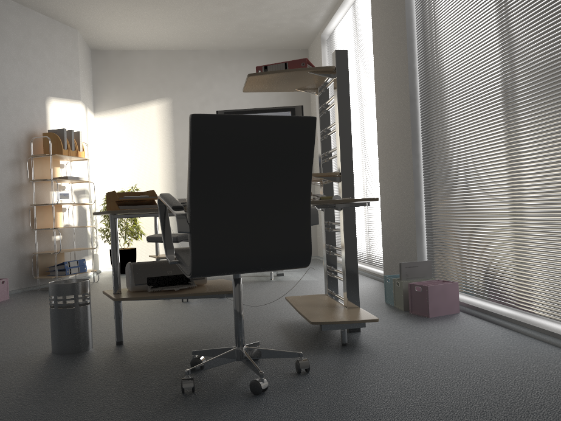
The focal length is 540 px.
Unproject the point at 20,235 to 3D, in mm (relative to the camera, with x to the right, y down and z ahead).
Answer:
(-2662, 252, 5511)

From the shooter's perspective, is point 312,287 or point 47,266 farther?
point 47,266

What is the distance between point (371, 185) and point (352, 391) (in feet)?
11.6

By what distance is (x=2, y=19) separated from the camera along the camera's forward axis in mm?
5419

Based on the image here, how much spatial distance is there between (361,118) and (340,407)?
420 centimetres

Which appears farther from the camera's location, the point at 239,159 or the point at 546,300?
the point at 546,300

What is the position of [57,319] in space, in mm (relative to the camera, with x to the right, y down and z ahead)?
(-1159, 567, 2790)

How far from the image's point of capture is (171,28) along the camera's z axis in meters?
6.59

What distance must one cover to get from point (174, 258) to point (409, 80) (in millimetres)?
2698

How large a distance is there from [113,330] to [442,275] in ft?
7.51

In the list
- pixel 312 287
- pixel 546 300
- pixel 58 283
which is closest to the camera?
pixel 546 300

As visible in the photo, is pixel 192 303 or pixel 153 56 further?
pixel 153 56

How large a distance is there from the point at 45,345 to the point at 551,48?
3.07 meters

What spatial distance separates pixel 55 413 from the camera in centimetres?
193

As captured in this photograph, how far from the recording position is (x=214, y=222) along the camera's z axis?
1.99m

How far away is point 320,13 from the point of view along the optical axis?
6.34 m

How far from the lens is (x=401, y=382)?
2.10 meters

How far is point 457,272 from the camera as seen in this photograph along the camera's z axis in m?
3.66

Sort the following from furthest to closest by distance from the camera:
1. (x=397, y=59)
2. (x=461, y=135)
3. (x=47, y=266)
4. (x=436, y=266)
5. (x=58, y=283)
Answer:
(x=47, y=266) > (x=397, y=59) > (x=436, y=266) > (x=461, y=135) > (x=58, y=283)

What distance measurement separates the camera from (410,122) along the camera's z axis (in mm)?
4168

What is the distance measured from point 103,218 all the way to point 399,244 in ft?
14.4

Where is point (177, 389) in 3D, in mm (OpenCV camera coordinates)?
(-408, 711, 2135)

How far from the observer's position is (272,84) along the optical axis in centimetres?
328
